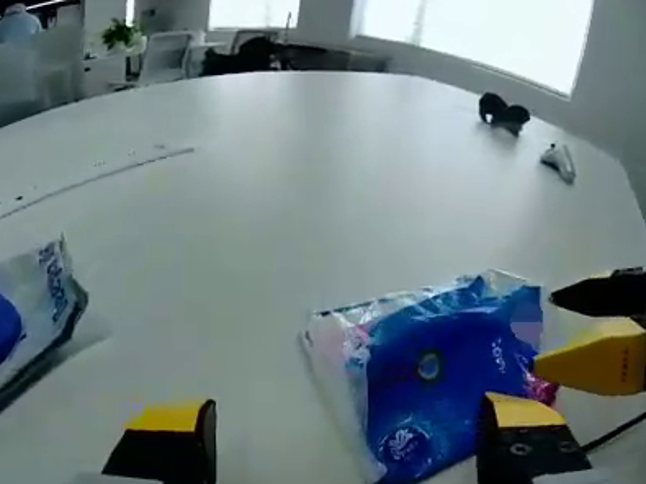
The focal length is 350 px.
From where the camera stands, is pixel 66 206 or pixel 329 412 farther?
pixel 66 206

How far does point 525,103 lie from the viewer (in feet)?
5.878

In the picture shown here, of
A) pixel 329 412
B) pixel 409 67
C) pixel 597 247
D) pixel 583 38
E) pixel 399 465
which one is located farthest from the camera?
pixel 409 67

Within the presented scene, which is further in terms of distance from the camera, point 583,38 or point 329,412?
point 583,38

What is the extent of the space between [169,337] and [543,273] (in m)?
0.302

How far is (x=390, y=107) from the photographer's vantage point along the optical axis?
756 mm

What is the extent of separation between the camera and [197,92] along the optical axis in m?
0.709

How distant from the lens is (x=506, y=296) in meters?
0.182

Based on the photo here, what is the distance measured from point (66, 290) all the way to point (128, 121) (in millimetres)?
463

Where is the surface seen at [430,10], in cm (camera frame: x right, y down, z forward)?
(75.1, -166.9, 199.8)

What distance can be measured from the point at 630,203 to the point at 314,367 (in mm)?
794

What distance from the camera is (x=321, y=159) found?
1.359 feet

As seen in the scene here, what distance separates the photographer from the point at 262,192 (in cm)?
32.7

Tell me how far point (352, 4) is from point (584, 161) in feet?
7.683

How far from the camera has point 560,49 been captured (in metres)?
1.514

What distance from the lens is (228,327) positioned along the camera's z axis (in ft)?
0.619

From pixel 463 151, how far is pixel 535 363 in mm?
498

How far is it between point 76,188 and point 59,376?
24.5 centimetres

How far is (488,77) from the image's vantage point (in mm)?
1897

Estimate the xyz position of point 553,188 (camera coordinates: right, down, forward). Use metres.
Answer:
(0.378, -0.092, 0.477)

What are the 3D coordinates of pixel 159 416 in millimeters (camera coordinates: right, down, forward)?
(-50, 52, 87)

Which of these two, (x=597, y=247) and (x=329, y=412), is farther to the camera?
(x=597, y=247)

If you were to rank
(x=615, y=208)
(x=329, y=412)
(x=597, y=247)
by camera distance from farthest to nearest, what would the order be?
(x=615, y=208) > (x=597, y=247) > (x=329, y=412)
